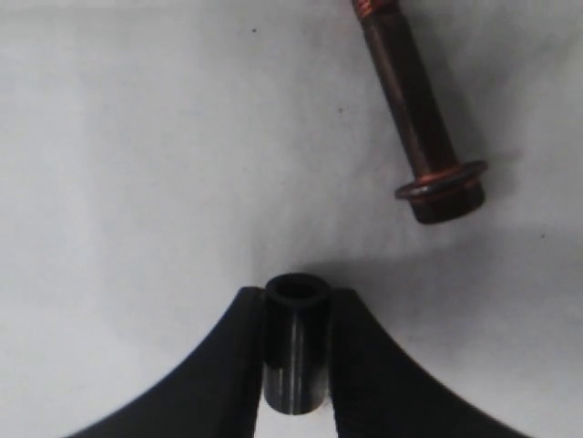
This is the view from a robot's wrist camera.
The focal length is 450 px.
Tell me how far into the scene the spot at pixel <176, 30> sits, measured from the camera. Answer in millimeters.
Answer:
124 millimeters
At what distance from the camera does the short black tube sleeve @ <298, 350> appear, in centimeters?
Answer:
10.9 centimeters
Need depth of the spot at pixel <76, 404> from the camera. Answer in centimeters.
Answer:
17.8 centimeters
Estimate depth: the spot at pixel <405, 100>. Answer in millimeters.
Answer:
101 millimeters
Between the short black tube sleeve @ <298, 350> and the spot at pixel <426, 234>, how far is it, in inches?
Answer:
1.7 inches
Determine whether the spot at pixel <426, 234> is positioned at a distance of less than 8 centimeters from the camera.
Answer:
no
